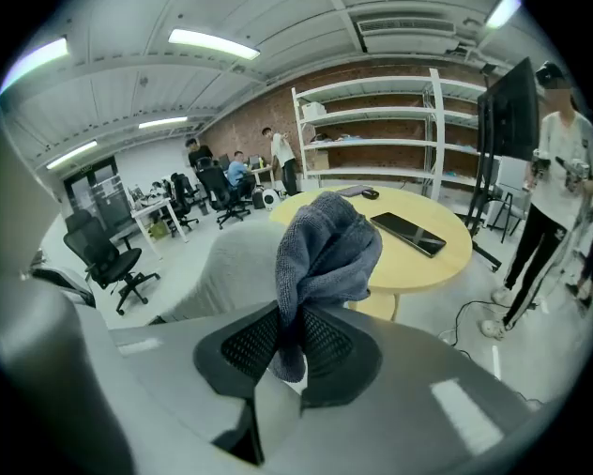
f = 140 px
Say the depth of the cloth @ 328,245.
0.10m
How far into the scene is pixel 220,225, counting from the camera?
2.21m
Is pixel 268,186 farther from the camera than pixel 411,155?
yep
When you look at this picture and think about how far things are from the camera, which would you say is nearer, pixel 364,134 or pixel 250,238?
pixel 250,238
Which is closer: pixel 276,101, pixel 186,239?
pixel 186,239
